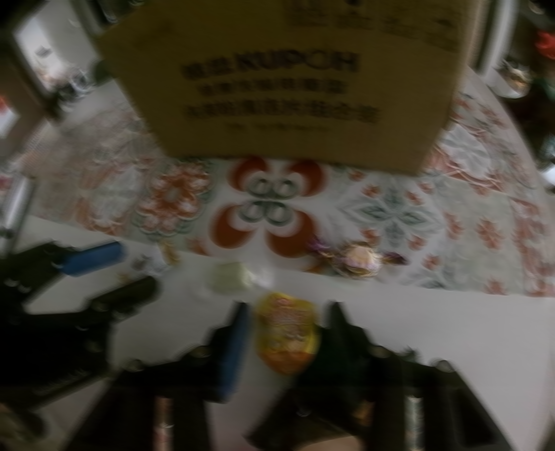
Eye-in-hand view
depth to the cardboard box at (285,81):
11.3 centimetres.
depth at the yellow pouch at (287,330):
10.8 centimetres.
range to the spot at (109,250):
14.5 centimetres.
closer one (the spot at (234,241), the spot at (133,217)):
The spot at (234,241).
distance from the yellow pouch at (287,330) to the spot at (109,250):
14.7 centimetres.
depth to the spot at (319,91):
11.4 centimetres.
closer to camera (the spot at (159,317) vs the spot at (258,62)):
The spot at (258,62).
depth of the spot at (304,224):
15.5 centimetres.
